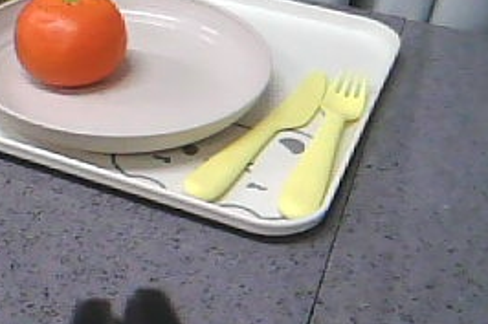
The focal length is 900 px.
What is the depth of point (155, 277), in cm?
44.3
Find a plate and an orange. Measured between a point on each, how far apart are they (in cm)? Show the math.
Plate: pixel (197, 68), depth: about 61.3 cm
Orange: pixel (70, 28), depth: about 54.9 cm
Difference in the image plane: about 8.6 cm
Depth difference = 61.3 - 54.9 = 6.4 cm
Distance = sqrt(difference in the image plane^2 + depth difference^2) = sqrt(8.6^2 + 6.4^2) = 10.7 cm
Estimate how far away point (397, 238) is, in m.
0.48
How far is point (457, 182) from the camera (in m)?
0.52
